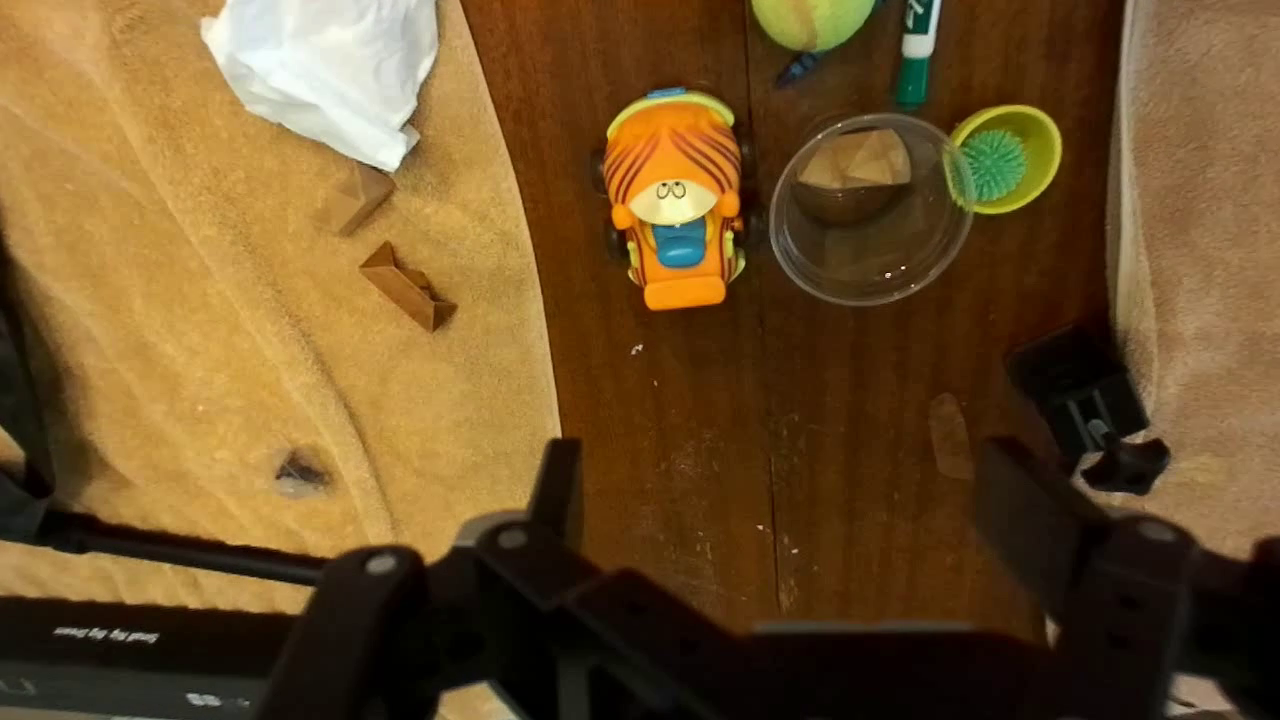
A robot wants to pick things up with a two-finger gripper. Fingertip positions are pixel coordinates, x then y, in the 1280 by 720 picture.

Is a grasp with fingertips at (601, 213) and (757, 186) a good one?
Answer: Yes

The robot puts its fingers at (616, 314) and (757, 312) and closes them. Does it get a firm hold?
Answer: No

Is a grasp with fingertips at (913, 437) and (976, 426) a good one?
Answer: Yes

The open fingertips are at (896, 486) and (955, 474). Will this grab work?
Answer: No

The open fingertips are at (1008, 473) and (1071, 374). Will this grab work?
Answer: No

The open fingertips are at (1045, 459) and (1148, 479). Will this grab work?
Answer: Yes

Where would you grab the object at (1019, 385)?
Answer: [[1053, 489], [1189, 408]]

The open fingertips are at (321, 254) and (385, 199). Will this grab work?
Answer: No

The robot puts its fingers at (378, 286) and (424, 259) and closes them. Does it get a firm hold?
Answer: Yes

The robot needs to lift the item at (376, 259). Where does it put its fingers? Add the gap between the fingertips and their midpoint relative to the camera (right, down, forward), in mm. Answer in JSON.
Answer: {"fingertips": [[395, 315], [425, 247]], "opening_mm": 60, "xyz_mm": [-161, -58, 506]}

